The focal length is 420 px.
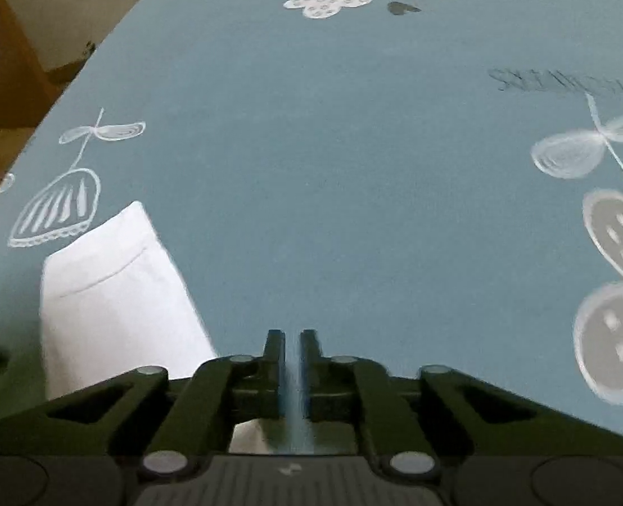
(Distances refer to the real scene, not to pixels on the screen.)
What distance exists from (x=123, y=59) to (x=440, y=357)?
0.474 m

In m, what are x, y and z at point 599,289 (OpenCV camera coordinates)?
(0.168, 0.022, 0.198)

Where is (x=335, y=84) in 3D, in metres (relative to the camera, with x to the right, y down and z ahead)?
(0.021, -0.140, 0.325)

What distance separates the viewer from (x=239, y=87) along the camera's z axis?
1.123 ft

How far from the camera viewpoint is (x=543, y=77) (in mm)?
304

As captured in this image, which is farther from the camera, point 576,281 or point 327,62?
point 327,62

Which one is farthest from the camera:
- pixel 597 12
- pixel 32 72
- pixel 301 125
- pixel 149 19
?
pixel 32 72

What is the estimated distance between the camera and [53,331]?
23.2 cm

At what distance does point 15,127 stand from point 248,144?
1453mm

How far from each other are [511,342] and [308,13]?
0.395m

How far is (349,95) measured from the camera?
31.4 cm

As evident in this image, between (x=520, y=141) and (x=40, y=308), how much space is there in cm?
36.7

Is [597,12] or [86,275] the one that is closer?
[86,275]

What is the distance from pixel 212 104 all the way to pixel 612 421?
369 millimetres

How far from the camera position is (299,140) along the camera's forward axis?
293mm

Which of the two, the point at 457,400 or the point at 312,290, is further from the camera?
the point at 312,290

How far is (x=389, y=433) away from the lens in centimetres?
6.7

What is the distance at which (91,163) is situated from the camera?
32.0 centimetres

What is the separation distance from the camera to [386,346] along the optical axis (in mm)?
205

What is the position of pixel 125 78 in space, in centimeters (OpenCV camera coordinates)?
(-20.5, -19.3, 39.7)

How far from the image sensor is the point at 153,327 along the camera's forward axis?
224mm

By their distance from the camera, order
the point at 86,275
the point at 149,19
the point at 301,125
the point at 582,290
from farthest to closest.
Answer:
the point at 149,19
the point at 301,125
the point at 86,275
the point at 582,290

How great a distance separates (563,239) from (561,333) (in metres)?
0.062
